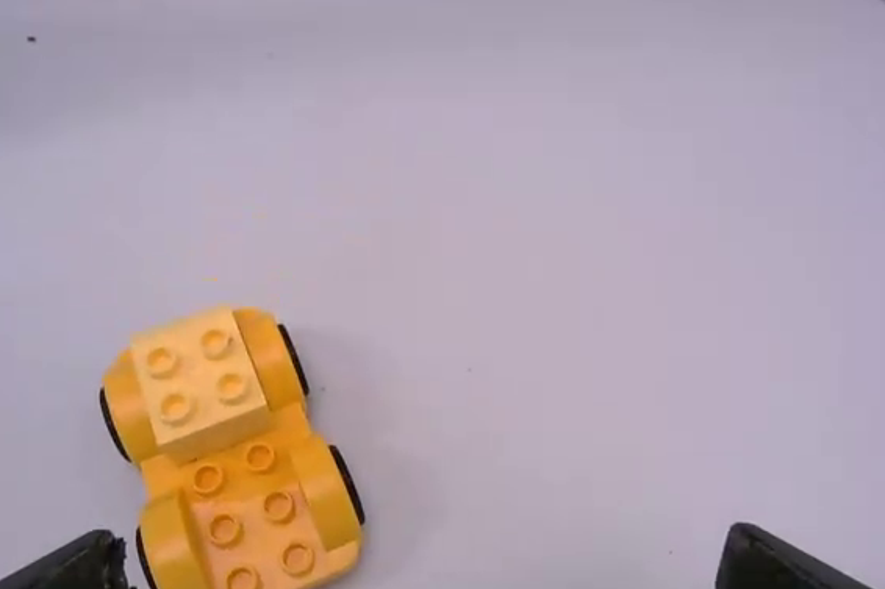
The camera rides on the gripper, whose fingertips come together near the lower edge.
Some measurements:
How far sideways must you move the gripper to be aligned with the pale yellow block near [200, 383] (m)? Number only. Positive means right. -0.064
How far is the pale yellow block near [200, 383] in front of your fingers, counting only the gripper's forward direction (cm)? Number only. 8.3
